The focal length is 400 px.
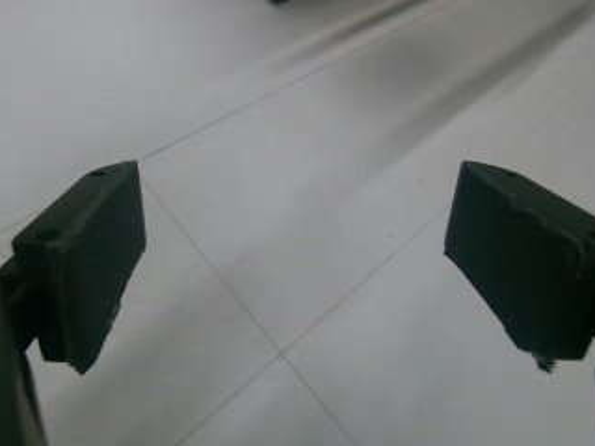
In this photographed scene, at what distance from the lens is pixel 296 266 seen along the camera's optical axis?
150 mm

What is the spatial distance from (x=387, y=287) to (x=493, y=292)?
66 mm

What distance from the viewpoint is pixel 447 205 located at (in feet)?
0.590

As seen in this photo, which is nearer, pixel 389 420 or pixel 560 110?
pixel 389 420

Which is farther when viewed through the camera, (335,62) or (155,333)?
(335,62)

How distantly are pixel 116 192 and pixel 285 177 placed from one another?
91 millimetres

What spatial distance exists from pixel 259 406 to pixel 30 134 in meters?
0.133

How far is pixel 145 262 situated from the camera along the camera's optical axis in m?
0.137

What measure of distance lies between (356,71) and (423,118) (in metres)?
0.041

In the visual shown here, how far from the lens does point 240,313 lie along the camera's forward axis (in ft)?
0.449

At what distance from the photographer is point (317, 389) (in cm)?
13.1

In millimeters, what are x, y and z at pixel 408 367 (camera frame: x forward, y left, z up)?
(143, -38, -50)

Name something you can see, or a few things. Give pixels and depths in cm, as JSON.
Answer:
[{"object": "bare white counter", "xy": [268, 140], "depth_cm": 17.5}]

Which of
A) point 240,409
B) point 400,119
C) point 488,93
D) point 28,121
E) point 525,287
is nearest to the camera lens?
point 525,287

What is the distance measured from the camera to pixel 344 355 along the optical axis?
0.139 metres

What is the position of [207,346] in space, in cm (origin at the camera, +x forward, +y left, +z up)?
(12.9, 2.9, -4.0)

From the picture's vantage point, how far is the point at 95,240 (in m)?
0.075

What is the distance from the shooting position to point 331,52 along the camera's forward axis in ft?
0.690
